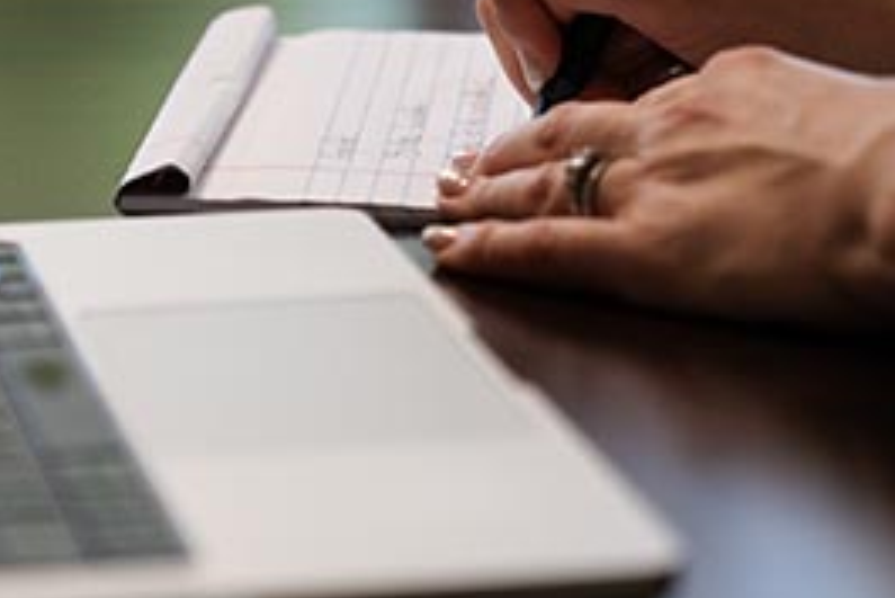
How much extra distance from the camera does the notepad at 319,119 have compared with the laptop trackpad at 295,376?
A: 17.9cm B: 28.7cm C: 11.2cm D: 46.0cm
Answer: B
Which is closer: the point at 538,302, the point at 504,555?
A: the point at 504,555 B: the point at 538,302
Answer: A
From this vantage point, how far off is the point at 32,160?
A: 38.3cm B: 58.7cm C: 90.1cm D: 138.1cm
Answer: D
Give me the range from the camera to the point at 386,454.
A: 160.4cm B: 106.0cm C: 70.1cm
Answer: B
